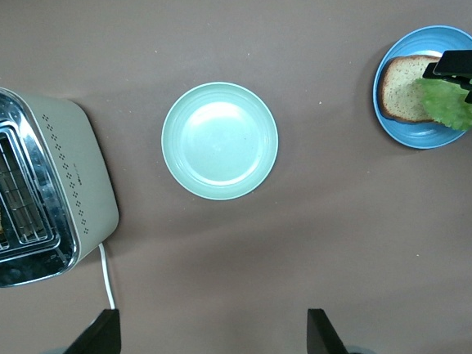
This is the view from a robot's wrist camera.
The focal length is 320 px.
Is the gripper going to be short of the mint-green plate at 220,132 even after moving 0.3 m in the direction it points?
yes
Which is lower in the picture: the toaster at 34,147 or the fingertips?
In the picture, the fingertips appear lower than the toaster at 34,147.
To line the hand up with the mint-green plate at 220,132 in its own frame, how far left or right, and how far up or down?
Shift 1.6 cm left and 13.7 cm up.
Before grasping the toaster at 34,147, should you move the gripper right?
no
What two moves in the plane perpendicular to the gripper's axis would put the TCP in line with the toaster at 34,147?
You'd move 23.2 cm left and 10.1 cm up.
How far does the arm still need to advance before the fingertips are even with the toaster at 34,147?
22.5 cm ahead.
